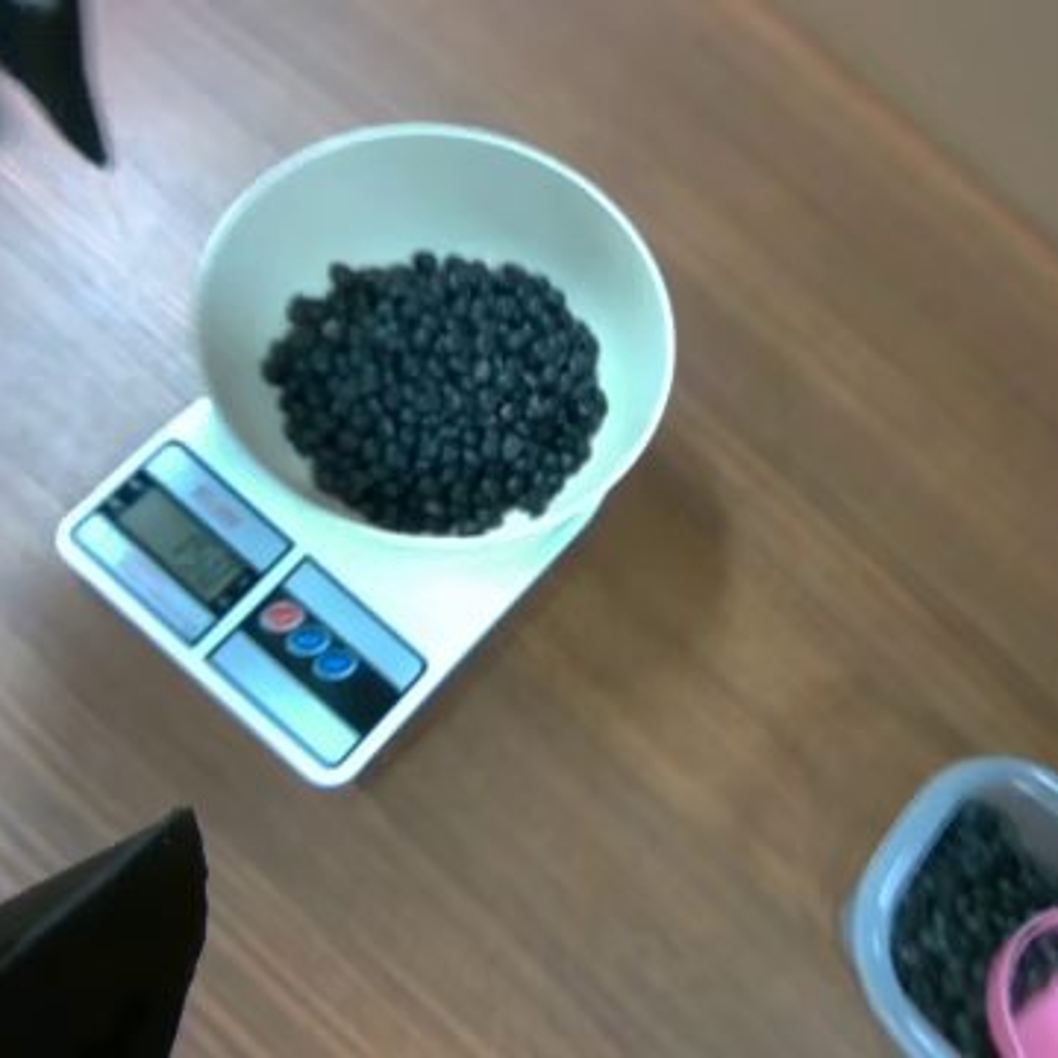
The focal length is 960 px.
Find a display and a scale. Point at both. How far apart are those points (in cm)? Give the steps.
Display: at (166, 530), depth ≈ 37.5 cm
Scale: at (315, 621), depth ≈ 37.5 cm
Offset across the image ≈ 7.0 cm
Depth offset = 37.5 − 37.5 = 0.0 cm
Distance = √(offset across the image² + depth offset²) = √(7.0² + 0.0²) = 7.0 cm
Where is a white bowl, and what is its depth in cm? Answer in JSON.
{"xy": [389, 192], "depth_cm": 37.6}
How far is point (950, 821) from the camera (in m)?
0.38
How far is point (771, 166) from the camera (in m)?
0.52
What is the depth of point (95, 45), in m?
0.45
